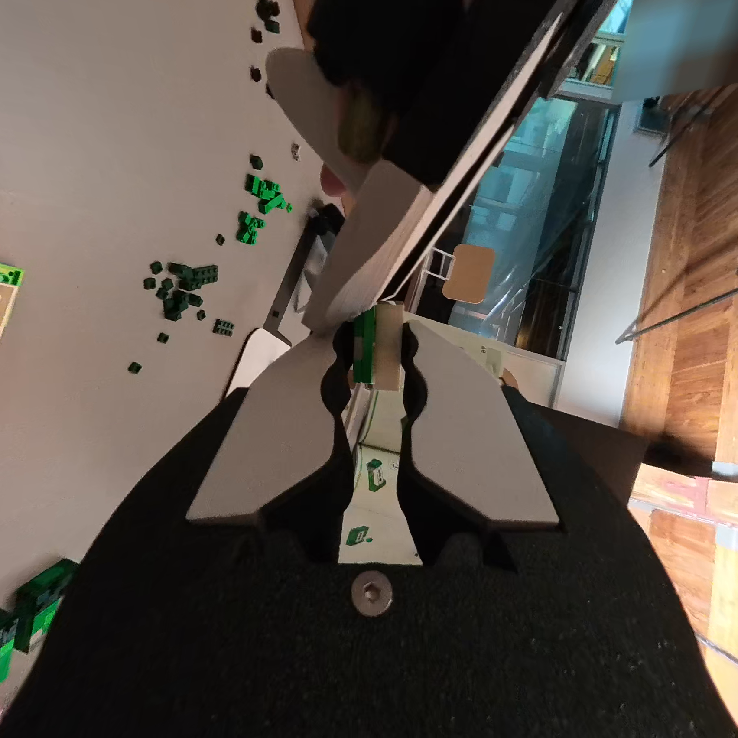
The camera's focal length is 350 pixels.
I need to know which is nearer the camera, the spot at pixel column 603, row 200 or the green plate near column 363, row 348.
The green plate near column 363, row 348.
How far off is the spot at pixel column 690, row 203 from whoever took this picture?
~3.97 m.
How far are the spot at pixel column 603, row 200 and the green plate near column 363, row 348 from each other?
~5.42 m.
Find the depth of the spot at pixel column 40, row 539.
~0.26 m.
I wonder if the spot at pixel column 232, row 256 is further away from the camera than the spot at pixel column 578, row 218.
Nope.
